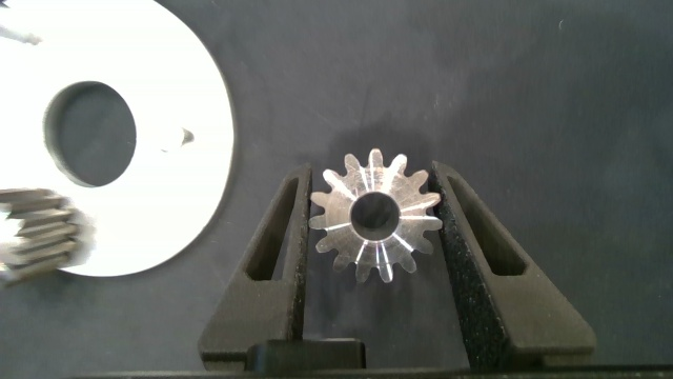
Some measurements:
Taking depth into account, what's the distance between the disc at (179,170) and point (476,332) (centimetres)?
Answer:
about 14.0 centimetres
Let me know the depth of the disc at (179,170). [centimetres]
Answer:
about 15.9 centimetres
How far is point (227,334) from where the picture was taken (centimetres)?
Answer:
about 6.4 centimetres
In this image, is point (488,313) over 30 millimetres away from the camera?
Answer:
yes
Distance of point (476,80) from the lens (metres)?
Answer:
about 0.150 metres
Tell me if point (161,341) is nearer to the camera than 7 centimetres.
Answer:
no
